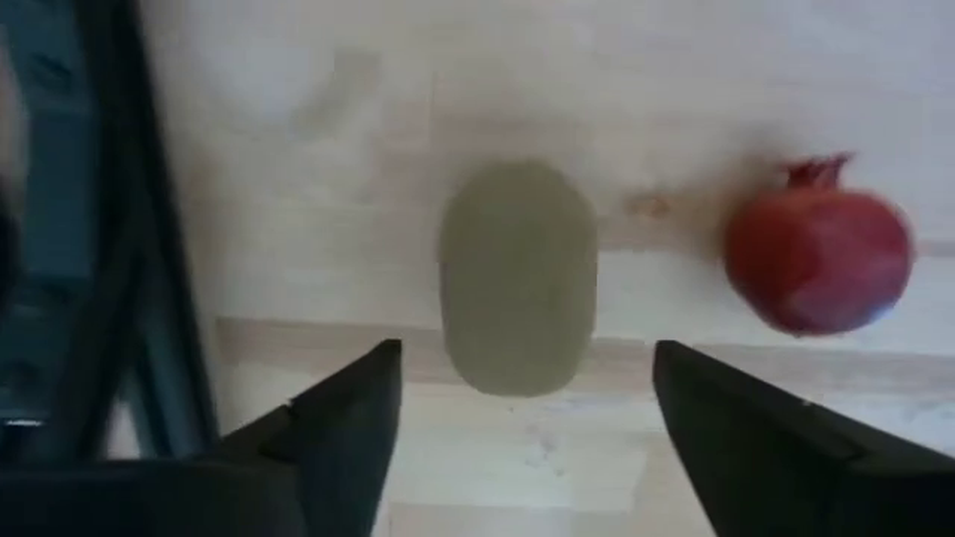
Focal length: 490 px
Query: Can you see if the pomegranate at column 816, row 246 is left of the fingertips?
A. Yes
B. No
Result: B
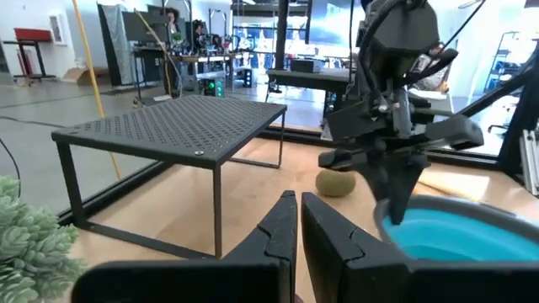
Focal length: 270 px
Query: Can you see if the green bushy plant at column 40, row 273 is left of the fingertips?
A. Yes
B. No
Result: A
